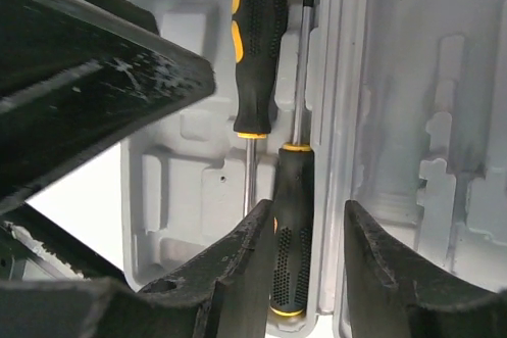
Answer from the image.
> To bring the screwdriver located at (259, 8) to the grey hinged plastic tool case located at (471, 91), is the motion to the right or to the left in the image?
right
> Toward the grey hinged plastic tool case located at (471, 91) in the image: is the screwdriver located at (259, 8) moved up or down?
down
